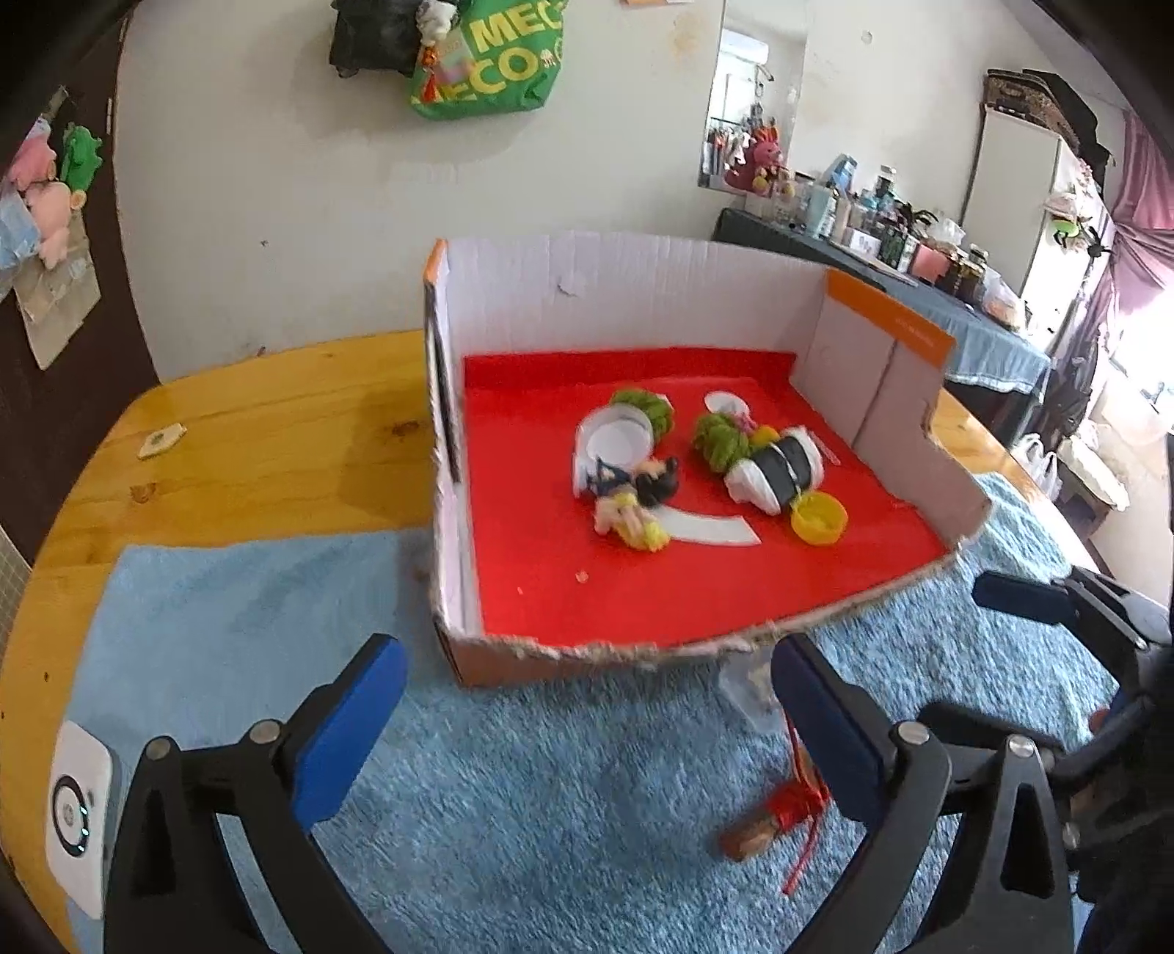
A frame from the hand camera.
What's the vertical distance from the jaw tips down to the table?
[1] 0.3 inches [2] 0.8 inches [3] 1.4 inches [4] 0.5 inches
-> 3
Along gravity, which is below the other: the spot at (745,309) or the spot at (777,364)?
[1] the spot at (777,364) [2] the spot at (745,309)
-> 1
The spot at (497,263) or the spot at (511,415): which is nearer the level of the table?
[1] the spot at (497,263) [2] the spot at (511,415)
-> 2
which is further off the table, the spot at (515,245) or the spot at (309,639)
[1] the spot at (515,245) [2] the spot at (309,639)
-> 1
